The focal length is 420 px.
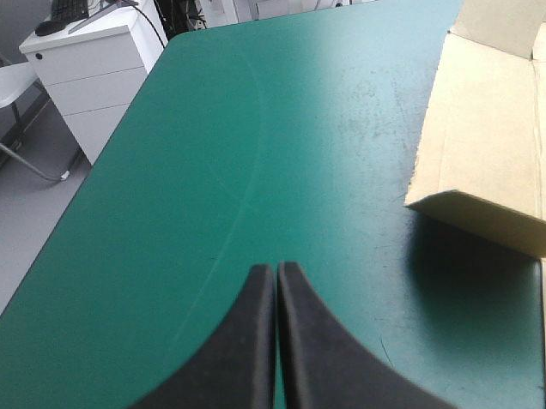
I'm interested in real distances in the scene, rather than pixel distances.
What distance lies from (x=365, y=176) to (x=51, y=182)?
5.896ft

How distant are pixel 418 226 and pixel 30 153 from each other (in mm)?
2149

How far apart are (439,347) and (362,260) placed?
0.08m

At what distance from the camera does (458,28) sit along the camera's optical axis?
1.315ft

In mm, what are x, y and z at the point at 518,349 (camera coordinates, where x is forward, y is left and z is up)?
(264, -148, -87)

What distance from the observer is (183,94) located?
0.57 m

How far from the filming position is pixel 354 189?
0.39 meters

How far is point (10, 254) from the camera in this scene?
157.2 centimetres

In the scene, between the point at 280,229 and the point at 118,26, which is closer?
the point at 280,229

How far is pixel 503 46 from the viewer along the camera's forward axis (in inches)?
15.40

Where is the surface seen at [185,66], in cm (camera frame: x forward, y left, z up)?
(63.8, 13.4, 21.1)

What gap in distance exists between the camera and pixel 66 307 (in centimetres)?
35.4

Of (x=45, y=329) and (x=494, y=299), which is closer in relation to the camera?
(x=494, y=299)

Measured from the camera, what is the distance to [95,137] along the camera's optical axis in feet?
5.61

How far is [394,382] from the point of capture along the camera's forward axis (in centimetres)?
6.5

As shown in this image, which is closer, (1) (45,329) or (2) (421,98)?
(1) (45,329)

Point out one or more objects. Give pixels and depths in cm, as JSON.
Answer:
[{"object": "box", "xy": [483, 213], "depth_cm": 28.3}]

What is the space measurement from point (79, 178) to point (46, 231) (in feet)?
0.99
